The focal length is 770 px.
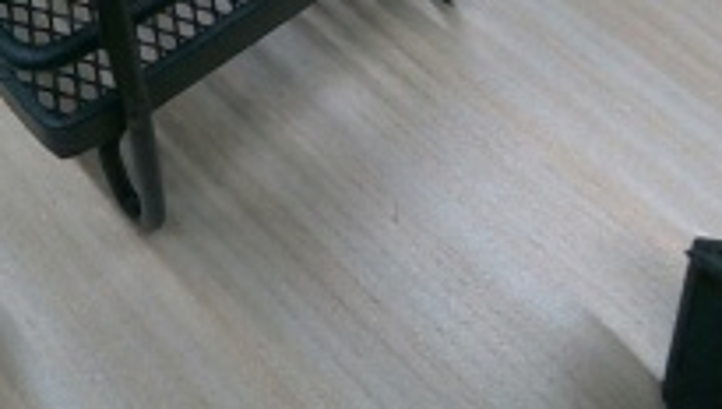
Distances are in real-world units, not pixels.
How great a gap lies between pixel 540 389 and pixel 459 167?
33 mm

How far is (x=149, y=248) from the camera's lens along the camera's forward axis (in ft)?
0.335

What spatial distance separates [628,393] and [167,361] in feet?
0.191

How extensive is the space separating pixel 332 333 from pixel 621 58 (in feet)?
0.216

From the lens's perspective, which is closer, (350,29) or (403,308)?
(403,308)

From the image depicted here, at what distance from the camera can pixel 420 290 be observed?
10.5 cm

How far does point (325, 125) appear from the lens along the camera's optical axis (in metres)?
0.115

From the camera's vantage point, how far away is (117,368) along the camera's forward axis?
0.094 metres

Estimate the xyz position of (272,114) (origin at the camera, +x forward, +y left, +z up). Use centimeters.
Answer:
(11.5, 1.3, 1.3)

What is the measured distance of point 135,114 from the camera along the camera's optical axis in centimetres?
7.5

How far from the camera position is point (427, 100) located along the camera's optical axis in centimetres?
12.0

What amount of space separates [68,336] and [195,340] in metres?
0.017

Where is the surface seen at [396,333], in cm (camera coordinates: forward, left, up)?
(10.2, -0.4, -1.7)

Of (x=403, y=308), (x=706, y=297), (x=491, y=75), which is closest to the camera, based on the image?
(x=706, y=297)

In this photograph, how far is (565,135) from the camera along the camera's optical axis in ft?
0.396

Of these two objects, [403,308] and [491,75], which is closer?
[403,308]

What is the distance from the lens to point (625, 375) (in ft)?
0.342

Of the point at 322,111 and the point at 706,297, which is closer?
the point at 706,297

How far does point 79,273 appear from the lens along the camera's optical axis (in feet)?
0.324

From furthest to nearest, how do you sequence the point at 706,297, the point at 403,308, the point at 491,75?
the point at 491,75 > the point at 403,308 > the point at 706,297

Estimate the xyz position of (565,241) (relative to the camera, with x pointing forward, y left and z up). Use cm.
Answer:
(11.2, -2.7, -0.5)

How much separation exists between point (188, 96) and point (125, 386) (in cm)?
4.5
